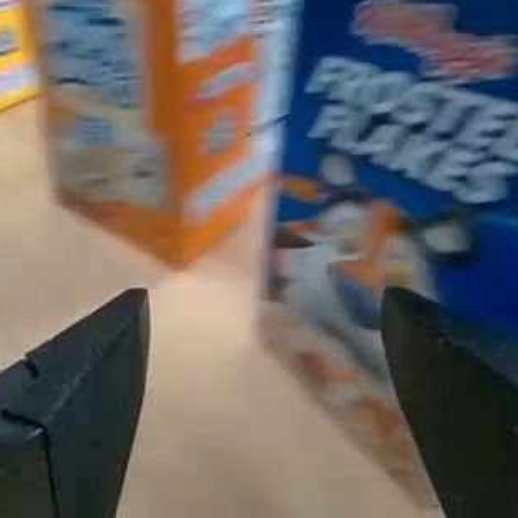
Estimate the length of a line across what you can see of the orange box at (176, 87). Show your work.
Real span: about 7.6 cm
Endpoints: (42, 90), (252, 86)
Span in the image = sqrt((252 - 42)^2 + (90 - 86)^2) = 210 px
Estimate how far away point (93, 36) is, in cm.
17.0
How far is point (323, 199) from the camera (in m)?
0.124
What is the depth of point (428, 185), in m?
0.101
